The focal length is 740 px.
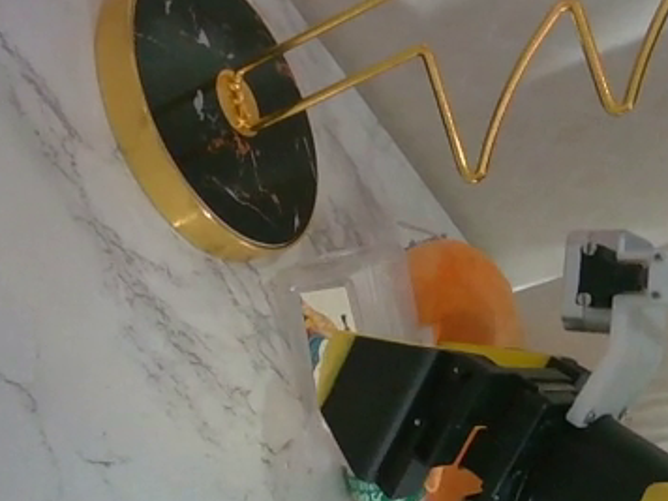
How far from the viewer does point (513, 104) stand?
0.603m

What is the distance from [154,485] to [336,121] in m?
0.318

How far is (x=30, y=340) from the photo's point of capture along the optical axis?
0.241 meters

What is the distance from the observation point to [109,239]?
289 millimetres

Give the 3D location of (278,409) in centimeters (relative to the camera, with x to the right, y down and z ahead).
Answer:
(-2.8, 8.0, 36.3)

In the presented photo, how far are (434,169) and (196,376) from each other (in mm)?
398

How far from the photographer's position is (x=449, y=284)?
1.378 feet

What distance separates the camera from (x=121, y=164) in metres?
0.308

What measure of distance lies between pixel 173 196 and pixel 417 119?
0.341 metres

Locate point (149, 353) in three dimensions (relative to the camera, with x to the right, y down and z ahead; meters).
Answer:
(-0.075, 0.042, 0.291)

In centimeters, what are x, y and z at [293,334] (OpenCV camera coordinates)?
(-2.1, 4.4, 37.7)

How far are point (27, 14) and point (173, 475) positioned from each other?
192 mm

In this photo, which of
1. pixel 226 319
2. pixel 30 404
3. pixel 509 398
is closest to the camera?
pixel 30 404

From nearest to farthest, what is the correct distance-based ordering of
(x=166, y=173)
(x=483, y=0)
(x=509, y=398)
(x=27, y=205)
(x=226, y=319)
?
(x=27, y=205) < (x=509, y=398) < (x=166, y=173) < (x=226, y=319) < (x=483, y=0)

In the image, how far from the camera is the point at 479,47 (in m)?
0.559

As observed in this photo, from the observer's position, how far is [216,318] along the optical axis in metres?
0.338

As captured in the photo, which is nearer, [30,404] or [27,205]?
[30,404]

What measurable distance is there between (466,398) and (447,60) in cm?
35.9

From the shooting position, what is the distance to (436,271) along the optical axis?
1.397 ft

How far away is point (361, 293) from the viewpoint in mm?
363

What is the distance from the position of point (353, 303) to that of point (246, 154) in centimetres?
9.0

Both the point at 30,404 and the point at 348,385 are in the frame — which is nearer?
the point at 30,404

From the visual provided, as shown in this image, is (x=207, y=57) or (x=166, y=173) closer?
(x=166, y=173)
